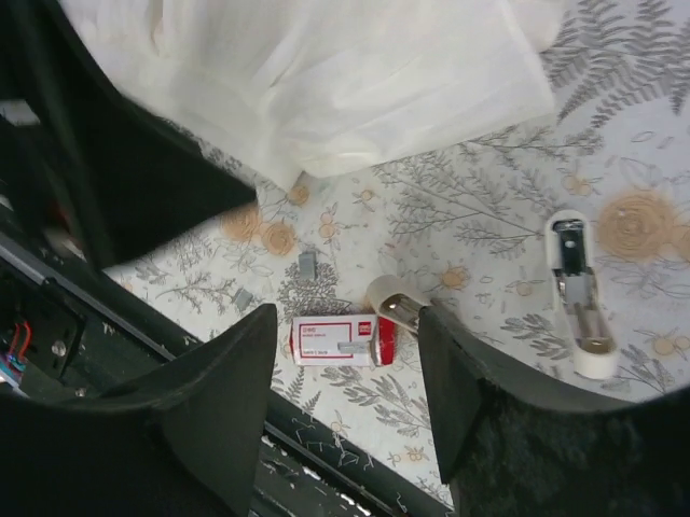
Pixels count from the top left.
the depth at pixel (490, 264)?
29.5 centimeters
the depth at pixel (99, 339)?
40.8 centimeters
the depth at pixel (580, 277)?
27.2 centimeters
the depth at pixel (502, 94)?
26.8 centimeters
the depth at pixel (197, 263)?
37.2 centimeters
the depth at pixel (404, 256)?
31.4 centimeters
